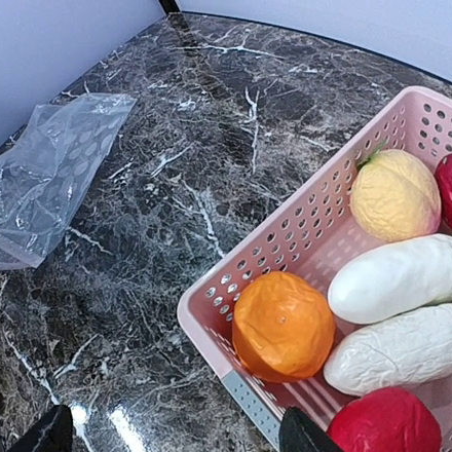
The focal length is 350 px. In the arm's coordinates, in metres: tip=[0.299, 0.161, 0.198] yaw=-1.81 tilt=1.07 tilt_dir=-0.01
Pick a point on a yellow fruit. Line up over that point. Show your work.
Yellow fruit: at (396, 197)
Where the gripper would land: (271, 437)
Gap right in the picture ≈ 0.125 m
Gap up in the picture ≈ 0.143 m
Picture right, in the arm's axes = (cos(yaw), sin(yaw)) = (cos(-1.81), sin(-1.81)) = (-0.237, -0.972)
Picture up, in the arm's axes = (-sin(yaw), cos(yaw)) = (0.972, -0.237)
Move = gap right · picture right + gap up · picture up = 0.125 · (-0.237, -0.972) + 0.143 · (0.972, -0.237) = (0.109, -0.155) m
New position = tip + move = (0.299, 0.161) + (0.109, -0.155) = (0.408, 0.006) m
Length of the move = √(0.109² + (-0.155)²) = 0.189 m
Already lined up (within 0.02 m)? 0.189 ≥ 0.02, so no
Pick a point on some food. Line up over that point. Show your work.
Food: at (284, 326)
Where the gripper would land: (271, 437)
Gap right in the picture ≈ 0.024 m
Gap up in the picture ≈ 0.072 m
Picture right, in the arm's axes = (cos(yaw), sin(yaw)) = (cos(-1.81), sin(-1.81)) = (-0.237, -0.972)
Picture up, in the arm's axes = (-sin(yaw), cos(yaw)) = (0.972, -0.237)
Move = gap right · picture right + gap up · picture up = 0.024 · (-0.237, -0.972) + 0.072 · (0.972, -0.237) = (0.064, -0.040) m
New position = tip + move = (0.299, 0.161) + (0.064, -0.040) = (0.363, 0.121) m
Length of the move = √(0.064² + (-0.040)²) = 0.075 m
Already lined up (within 0.02 m)? 0.075 ≥ 0.02, so no
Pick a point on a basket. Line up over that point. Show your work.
Basket: at (311, 236)
Where the gripper would land: (271, 437)
Gap right in the picture ≈ 0.057 m
Gap up in the picture ≈ 0.154 m
Picture right, in the arm's axes = (cos(yaw), sin(yaw)) = (cos(-1.81), sin(-1.81)) = (-0.237, -0.972)
Picture up, in the arm's axes = (-sin(yaw), cos(yaw)) = (0.972, -0.237)
Move = gap right · picture right + gap up · picture up = 0.057 · (-0.237, -0.972) + 0.154 · (0.972, -0.237) = (0.136, -0.092) m
New position = tip + move = (0.299, 0.161) + (0.136, -0.092) = (0.435, 0.069) m
Length of the move = √(0.136² + (-0.092)²) = 0.164 m
Already lined up (within 0.02 m)? 0.164 ≥ 0.02, so no
